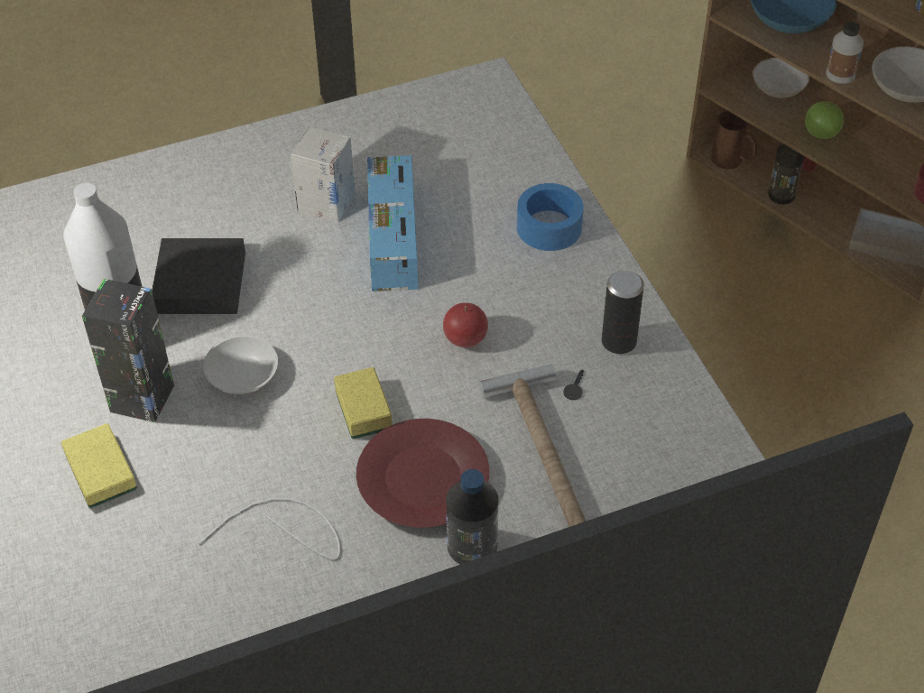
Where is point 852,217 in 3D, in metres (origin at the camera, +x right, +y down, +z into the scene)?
(0.856, -0.282, 3.365)

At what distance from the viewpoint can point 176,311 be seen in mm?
2338

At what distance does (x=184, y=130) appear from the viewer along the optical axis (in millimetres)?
3572

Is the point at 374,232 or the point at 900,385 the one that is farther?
the point at 900,385

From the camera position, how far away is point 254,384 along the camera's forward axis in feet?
7.373

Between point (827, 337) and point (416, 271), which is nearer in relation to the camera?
point (416, 271)

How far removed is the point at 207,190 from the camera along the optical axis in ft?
8.254

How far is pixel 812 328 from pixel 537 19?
115.3 centimetres

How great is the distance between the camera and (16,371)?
2271 millimetres

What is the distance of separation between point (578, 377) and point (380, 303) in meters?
0.333

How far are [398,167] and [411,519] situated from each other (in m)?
0.636

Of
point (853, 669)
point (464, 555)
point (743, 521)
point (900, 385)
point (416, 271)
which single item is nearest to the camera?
point (743, 521)

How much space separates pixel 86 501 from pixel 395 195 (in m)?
0.680

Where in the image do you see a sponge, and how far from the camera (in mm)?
(363, 402), 2185 mm

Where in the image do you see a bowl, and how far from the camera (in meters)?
(240, 364), 2.272 meters

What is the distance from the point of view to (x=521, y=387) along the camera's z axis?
2214 mm

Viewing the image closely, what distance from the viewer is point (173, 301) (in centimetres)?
232.0

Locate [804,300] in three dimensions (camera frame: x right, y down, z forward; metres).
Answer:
(0.719, -0.096, 3.220)

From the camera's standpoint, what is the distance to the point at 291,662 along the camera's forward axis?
1.620 m
